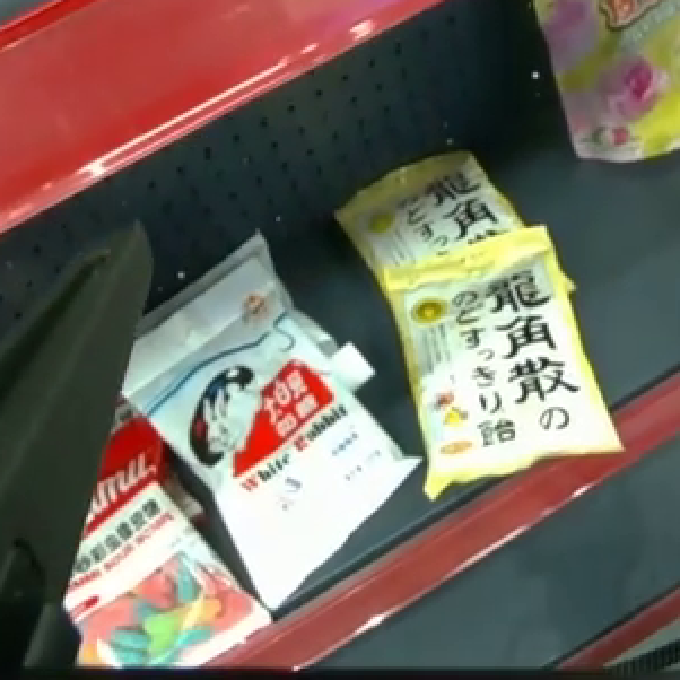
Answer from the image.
<question>After the wrist spins the camera 360 degrees about its viewing axis, where does the yellow packet at (504, 382) appear, left or right?
(A) right (B) left</question>
<answer>(A) right</answer>
<question>Suppose a robot must pull the yellow packet at (504, 382), not push it, so it ends up further off-centre in the image. Which side of the yellow packet at (504, 382) should the gripper hold, right or left?
(A) left (B) right</question>
<answer>(B) right</answer>
